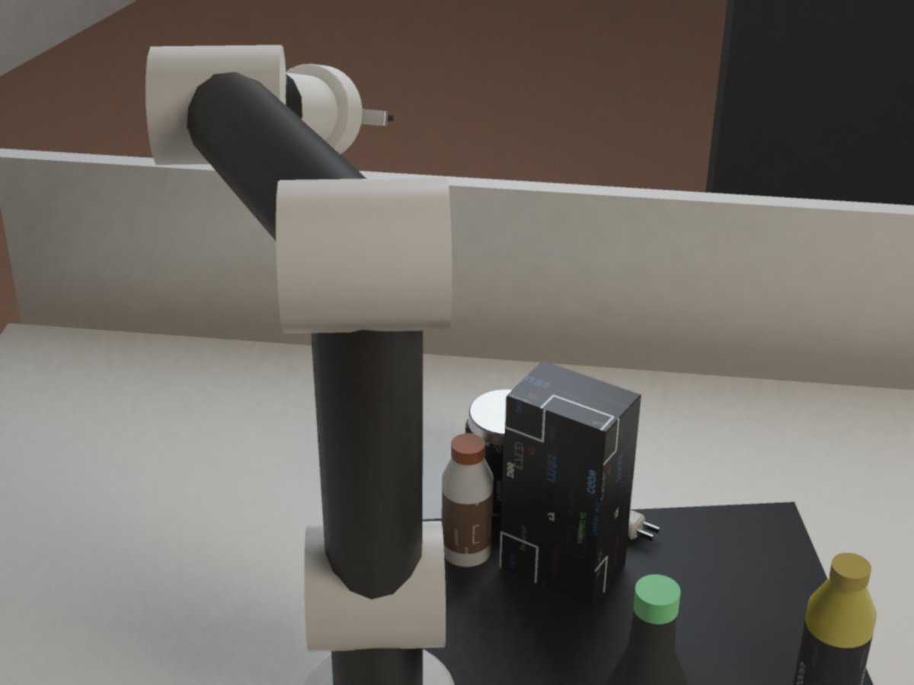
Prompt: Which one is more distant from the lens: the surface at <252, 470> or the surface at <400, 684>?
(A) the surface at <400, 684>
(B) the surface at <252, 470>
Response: (B) the surface at <252, 470>

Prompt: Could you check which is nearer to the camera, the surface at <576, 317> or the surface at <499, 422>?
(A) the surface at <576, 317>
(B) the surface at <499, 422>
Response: (B) the surface at <499, 422>

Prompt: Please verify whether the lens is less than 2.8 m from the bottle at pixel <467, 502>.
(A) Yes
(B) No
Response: (A) Yes

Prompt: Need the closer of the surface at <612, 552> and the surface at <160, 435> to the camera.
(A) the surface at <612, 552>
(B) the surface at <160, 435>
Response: (A) the surface at <612, 552>

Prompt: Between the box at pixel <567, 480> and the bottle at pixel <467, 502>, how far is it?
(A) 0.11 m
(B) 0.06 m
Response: (A) 0.11 m

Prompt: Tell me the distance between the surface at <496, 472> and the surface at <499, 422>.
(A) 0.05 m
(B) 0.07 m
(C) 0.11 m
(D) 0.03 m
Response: (A) 0.05 m

